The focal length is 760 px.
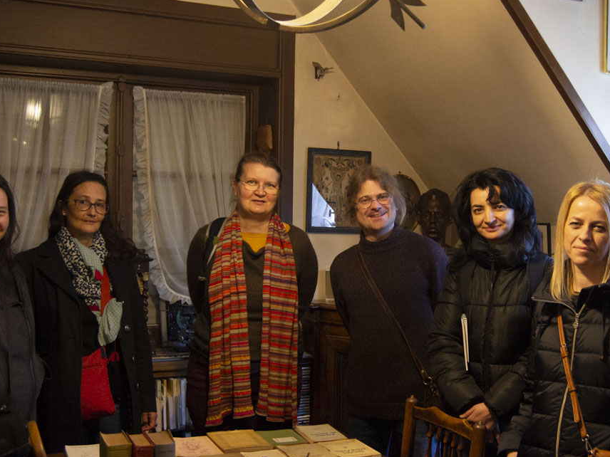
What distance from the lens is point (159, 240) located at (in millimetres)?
4290

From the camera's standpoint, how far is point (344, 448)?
2.23m

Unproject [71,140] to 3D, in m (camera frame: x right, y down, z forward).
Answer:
(-1.23, -0.47, 4.17)

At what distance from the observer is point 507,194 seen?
2.35 m

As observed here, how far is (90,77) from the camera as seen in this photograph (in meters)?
4.18

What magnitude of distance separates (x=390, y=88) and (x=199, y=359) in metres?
2.06

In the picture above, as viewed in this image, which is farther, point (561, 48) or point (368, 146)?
point (368, 146)

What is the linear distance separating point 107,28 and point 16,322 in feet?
6.33

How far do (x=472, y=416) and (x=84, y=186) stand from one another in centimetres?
166

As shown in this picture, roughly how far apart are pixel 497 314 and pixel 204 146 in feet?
8.31

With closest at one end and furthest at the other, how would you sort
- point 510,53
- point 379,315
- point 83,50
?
point 379,315 < point 510,53 < point 83,50

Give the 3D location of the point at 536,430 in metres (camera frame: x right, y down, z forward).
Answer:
(0.62, 0.54, 2.01)

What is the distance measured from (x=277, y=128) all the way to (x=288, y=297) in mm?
1577

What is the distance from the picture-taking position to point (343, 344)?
3838 millimetres

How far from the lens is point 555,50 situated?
308 cm

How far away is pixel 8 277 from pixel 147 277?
1575mm

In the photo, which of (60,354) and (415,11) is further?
(415,11)

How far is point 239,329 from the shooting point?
9.42 ft

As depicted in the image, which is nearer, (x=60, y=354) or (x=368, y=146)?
(x=60, y=354)

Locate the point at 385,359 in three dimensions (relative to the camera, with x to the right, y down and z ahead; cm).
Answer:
(28, 46, 268)

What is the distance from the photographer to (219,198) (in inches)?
174

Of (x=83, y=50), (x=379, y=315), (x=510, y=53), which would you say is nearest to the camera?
(x=379, y=315)

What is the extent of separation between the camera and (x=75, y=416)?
2.76 m
